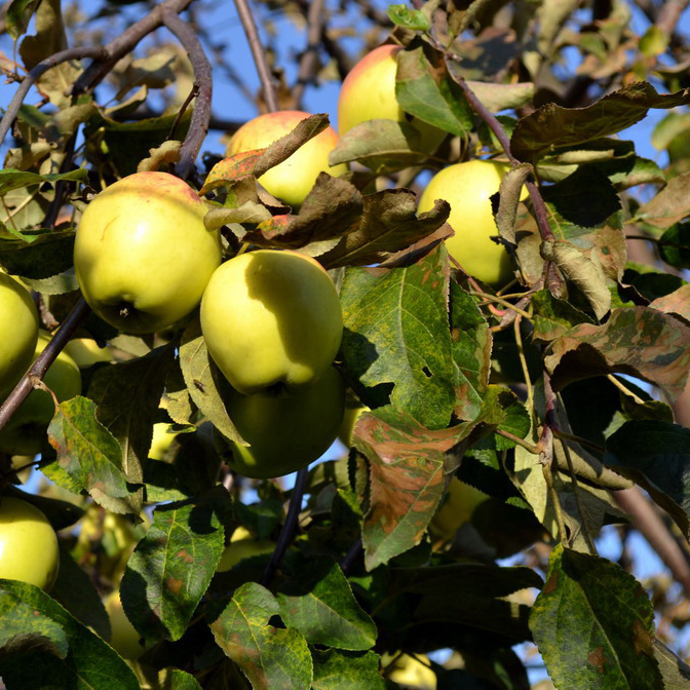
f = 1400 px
Edge to edge, the green apple located at (145, 253) spans 0.073 metres.
The image puts the green apple located at (145, 253) at a depth of 0.628 metres.
In the real world, the longest dimension of the green leaf located at (587, 119) is about 0.091 metres.
